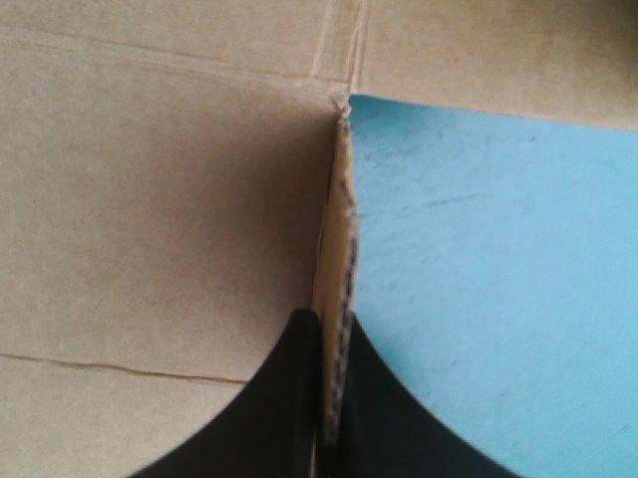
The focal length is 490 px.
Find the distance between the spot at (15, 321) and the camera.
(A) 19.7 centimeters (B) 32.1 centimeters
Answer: A
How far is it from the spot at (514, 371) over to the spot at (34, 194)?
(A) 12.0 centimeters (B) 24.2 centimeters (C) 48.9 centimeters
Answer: B
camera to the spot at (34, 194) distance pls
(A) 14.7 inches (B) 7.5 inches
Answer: B
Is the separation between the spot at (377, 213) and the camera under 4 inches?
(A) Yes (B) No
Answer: B
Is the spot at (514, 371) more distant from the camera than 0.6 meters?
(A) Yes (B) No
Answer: B
